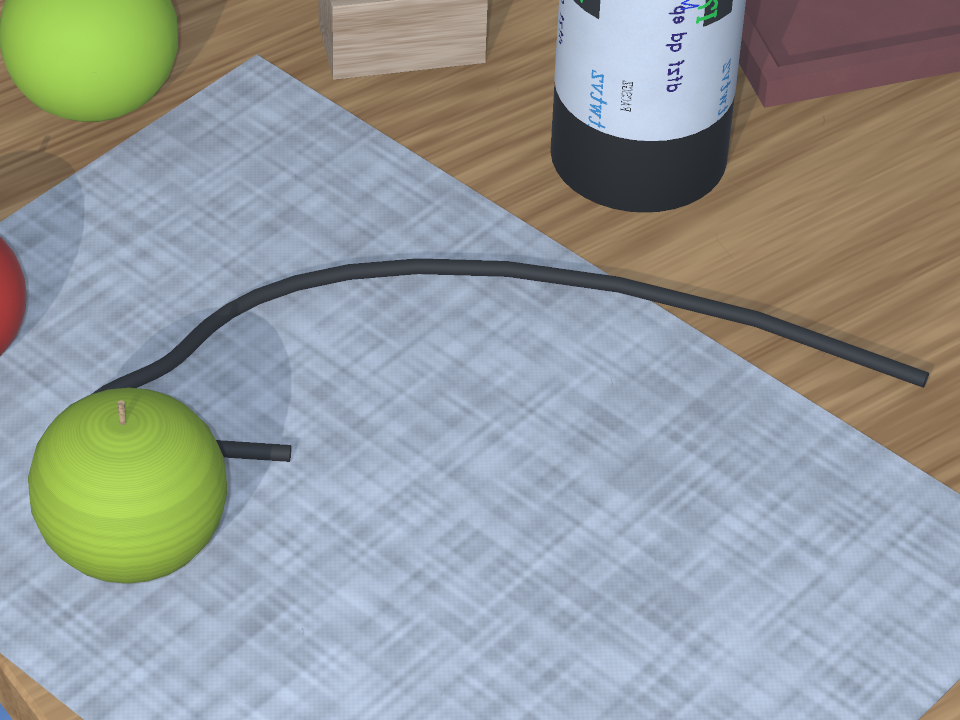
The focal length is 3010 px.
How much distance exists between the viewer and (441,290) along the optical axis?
1226 mm

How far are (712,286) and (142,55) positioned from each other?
25.7cm

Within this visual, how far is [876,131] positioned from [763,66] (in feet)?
0.186

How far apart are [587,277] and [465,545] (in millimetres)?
149

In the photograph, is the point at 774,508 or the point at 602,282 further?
the point at 602,282

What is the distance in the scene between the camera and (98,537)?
1071mm

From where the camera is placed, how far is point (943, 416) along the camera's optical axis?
118.5cm

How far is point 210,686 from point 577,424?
0.189 m

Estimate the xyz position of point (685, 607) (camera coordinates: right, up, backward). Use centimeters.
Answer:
(7.6, -9.2, -111.2)

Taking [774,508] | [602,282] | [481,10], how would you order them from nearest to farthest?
[774,508], [602,282], [481,10]

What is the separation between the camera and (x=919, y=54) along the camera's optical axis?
4.327ft

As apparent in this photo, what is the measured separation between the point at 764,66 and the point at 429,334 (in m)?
0.212

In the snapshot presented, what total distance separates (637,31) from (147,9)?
21.2 centimetres

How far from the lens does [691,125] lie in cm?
123.5

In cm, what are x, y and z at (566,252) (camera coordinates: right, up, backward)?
(3.6, 4.4, -124.4)

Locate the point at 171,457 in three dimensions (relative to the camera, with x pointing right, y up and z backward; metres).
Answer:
(-0.110, -0.035, -1.074)

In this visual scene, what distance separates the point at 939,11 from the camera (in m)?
1.359

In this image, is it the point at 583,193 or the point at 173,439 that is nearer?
the point at 173,439

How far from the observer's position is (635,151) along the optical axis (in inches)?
48.80

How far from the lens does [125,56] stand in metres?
1.251

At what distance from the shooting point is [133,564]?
1079mm

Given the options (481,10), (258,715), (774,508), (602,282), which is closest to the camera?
(258,715)

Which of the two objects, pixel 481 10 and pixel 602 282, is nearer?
pixel 602 282
